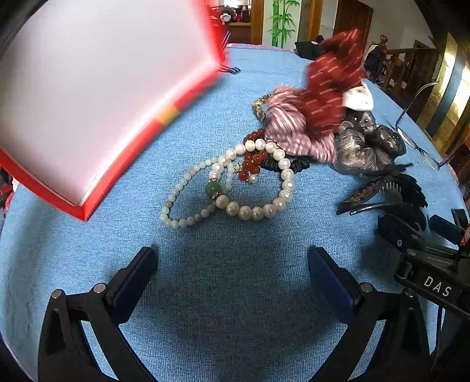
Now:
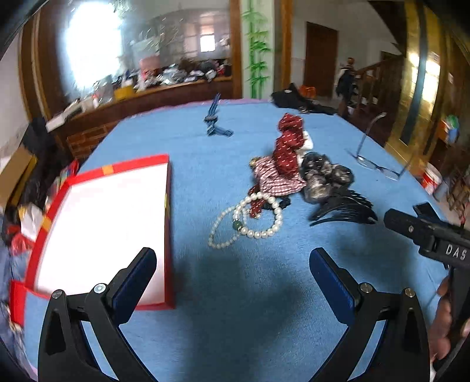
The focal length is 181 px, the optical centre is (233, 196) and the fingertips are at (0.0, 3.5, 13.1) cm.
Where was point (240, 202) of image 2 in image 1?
[227, 152]
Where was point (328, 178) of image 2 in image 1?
[369, 139]
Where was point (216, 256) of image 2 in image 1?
[169, 237]
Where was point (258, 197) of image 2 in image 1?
[257, 147]
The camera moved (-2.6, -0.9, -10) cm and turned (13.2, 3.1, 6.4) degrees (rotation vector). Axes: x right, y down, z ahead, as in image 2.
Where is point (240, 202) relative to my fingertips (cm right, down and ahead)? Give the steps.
Match in image 1: (227, 152)
Lens distortion: small
With the camera's turn undone = (227, 152) rotated by (-13.2, -3.1, -6.4) degrees = (215, 196)
Parallax in x = 215 - 240 = -25 px
Pixels from centre = 215 - 233 = -18 px
Depth = (focal length * move right - pixels from centre * move ahead) / parallax = (181 * (-2.6) - (-18) * (-10)) / (-25) = (-470.6 - 180) / (-25) = -650.6 / (-25) = 26.0 cm
Right of the camera = (x - centre x) * depth / focal length = (240 - 233) * 26.0 / 181 = 1.0 cm
Down from the camera = (y - centre y) * depth / focal length = (202 - 196) * 26.0 / 181 = 0.9 cm
Offset = (right, down, depth) - fingertips = (1.0, 0.9, 26.0) - (0.0, 3.5, 13.1) = (1.0, -2.6, 12.9) cm
Between the fingers? no
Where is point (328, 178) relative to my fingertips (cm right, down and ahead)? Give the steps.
Match in image 1: (369, 139)
Lens distortion: too large to triangulate
Depth: about 24.7 cm
Right of the camera: about 14.4 cm
Down from the camera: about -2.7 cm
Offset = (right, down, depth) - fingertips = (14.4, -2.7, 24.7) - (0.0, 3.5, 13.1) = (14.4, -6.2, 11.6) cm
Between the fingers? no
